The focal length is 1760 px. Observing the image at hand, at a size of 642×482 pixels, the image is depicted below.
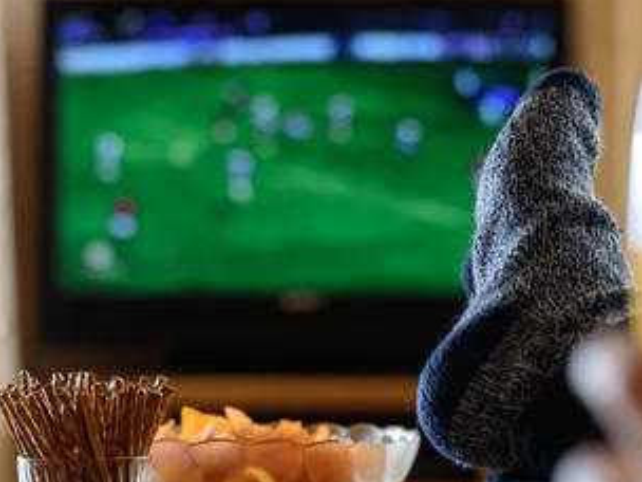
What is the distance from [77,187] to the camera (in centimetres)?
343

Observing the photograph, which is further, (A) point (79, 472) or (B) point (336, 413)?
(B) point (336, 413)

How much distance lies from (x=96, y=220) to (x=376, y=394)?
0.64 metres

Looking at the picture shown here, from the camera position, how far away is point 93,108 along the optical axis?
3.43 m

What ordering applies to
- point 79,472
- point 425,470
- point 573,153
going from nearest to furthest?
point 79,472, point 573,153, point 425,470

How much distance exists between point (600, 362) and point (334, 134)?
3.03 meters

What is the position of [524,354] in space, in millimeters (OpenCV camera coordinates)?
(98, 54, 849)

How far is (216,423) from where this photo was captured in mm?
1047

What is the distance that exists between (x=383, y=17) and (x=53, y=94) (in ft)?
2.16

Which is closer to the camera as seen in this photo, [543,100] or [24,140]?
[543,100]

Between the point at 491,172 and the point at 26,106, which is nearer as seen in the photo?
the point at 491,172

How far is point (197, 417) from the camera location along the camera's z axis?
1074 millimetres

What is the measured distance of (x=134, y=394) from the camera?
91cm

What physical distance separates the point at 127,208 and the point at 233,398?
1.40 ft

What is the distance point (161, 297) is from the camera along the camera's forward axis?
3.44 m

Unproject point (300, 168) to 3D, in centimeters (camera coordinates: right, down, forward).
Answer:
(-4, -14, 344)

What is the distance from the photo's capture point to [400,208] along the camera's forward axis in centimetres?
345

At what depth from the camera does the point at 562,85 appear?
3.80 ft

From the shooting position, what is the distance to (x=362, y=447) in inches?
40.8

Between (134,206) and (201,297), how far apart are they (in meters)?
0.22

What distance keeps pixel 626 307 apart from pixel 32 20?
290cm

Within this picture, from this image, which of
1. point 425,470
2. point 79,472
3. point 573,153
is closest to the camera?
point 79,472

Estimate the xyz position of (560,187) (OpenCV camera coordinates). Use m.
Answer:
(0.14, -0.03, 1.01)
